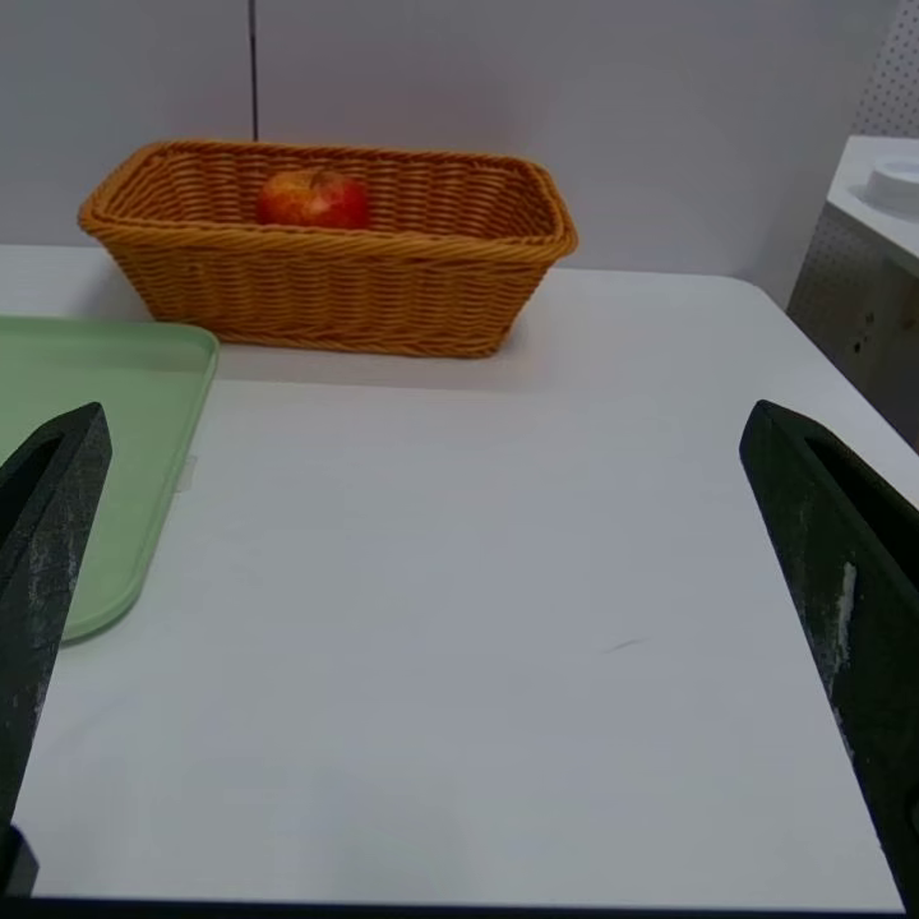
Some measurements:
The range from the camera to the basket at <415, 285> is 481 millimeters.
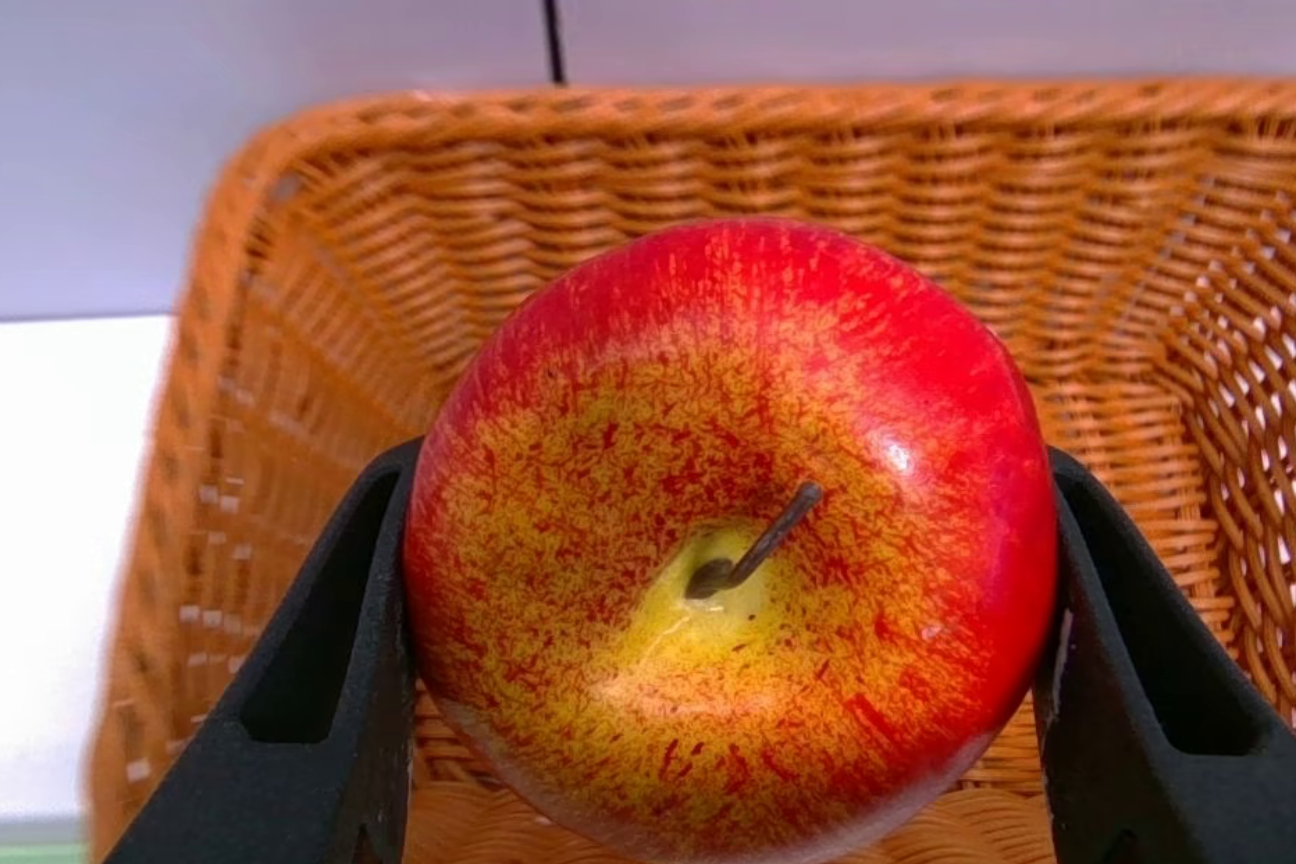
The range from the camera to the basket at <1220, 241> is 242 millimeters.
